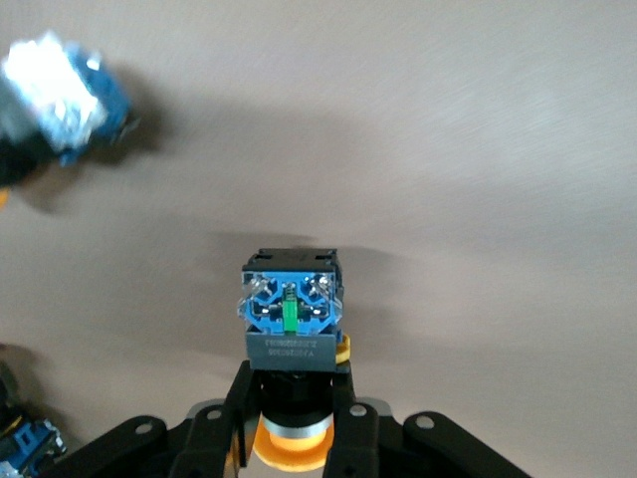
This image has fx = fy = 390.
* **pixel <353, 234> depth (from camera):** 172 millimeters
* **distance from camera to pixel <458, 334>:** 181 millimeters
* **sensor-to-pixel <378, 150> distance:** 161 millimeters
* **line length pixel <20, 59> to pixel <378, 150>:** 133 millimeters
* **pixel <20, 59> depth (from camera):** 132 millimeters
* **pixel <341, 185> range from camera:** 166 millimeters
